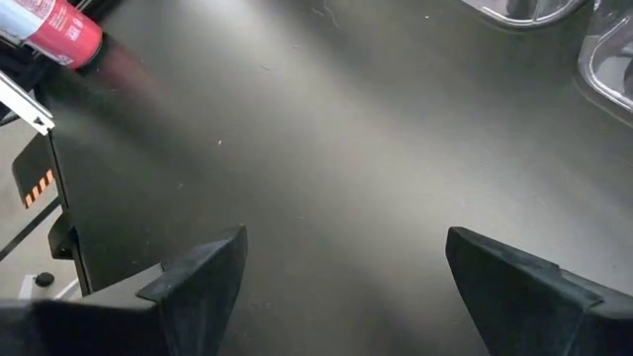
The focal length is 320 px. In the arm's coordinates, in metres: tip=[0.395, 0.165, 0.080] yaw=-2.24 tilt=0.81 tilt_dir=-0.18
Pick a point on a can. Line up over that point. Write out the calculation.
Can: pixel (45, 23)
Going straight down, the gripper lands at: (400, 257)
Gap right in the picture ≈ -0.335 m
Gap up in the picture ≈ 0.251 m
Picture right, in the arm's axes = (cos(yaw), sin(yaw)) = (cos(-2.24), sin(-2.24)) = (-0.620, -0.784)
Picture up, in the arm's axes = (-sin(yaw), cos(yaw)) = (0.784, -0.620)
Move = gap right * picture right + gap up * picture up = -0.335 * (-0.620, -0.784) + 0.251 * (0.784, -0.620) = (0.404, 0.107) m
Target = tip + move = (0.395, 0.165) + (0.404, 0.107) = (0.799, 0.272) m
Length of the move = sqrt(0.404^2 + 0.107^2) = 0.418 m
Lined up already (within 0.02 m)? 0.418 >= 0.02, so no
